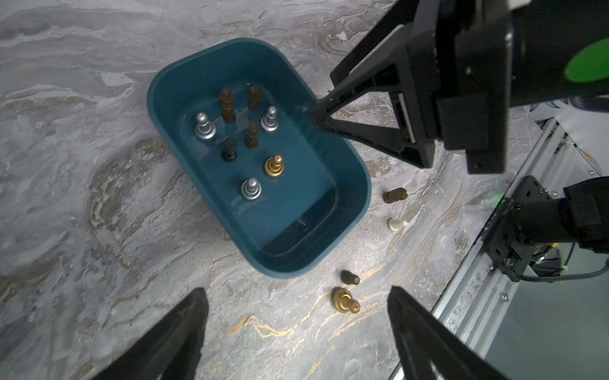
1. quick check: the storage box located at (362,184) left or right of the tool tip
[a] right [b] left
[a] right
2. How far does the TCP still need to travel forward to reach the level of the storage box located at (362,184)?
[a] 0.159 m [b] 0.496 m [c] 0.281 m
[a] 0.159 m
